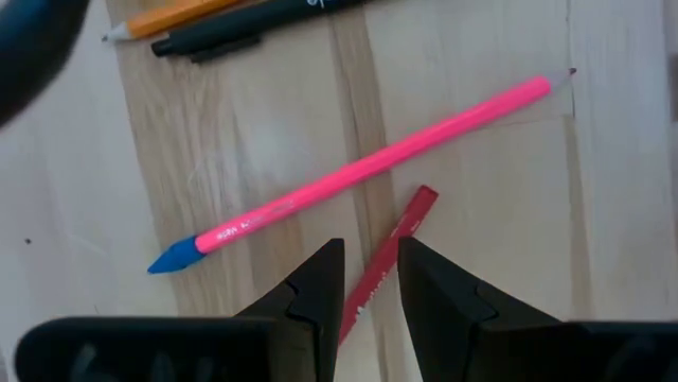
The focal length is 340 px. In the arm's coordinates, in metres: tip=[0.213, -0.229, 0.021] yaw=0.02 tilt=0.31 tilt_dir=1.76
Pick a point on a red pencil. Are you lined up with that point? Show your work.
Red pencil: pixel (412, 216)
Going straight down, the gripper lands at: (370, 237)
Gap right in the picture ≈ 0.017 m
Gap up in the picture ≈ 0.009 m
Picture right, in the arm's axes = (cos(yaw), sin(yaw)) = (cos(0.02), sin(0.02)) = (1.000, 0.020)
Picture up, in the arm's axes = (-sin(yaw), cos(yaw)) = (-0.020, 1.000)
Move = gap right × picture right + gap up × picture up = 0.017 × (1.000, 0.020) + 0.009 × (-0.020, 1.000) = (0.017, 0.009) m
Target = tip + move = (0.213, -0.229) + (0.017, 0.009) = (0.230, -0.220) m
Distance to move = √(0.017² + 0.009²) = 0.019 m
Lined up (within 0.02 m)? 0.019 < 0.02, so yes
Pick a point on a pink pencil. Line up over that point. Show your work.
Pink pencil: pixel (360, 171)
Going straight down, the gripper lands at: (370, 237)
Gap right in the picture ≈ -0.004 m
Gap up in the picture ≈ 0.027 m
Picture right, in the arm's axes = (cos(yaw), sin(yaw)) = (cos(0.02), sin(0.02)) = (1.000, 0.020)
Picture up, in the arm's axes = (-sin(yaw), cos(yaw)) = (-0.020, 1.000)
Move = gap right × picture right + gap up × picture up = -0.004 × (1.000, 0.020) + 0.027 × (-0.020, 1.000) = (-0.005, 0.027) m
Target = tip + move = (0.213, -0.229) + (-0.005, 0.027) = (0.208, -0.202) m
Distance to move = √((-0.005)² + 0.027²) = 0.027 m
Lined up already (within 0.02 m)? 0.027 ≥ 0.02, so no
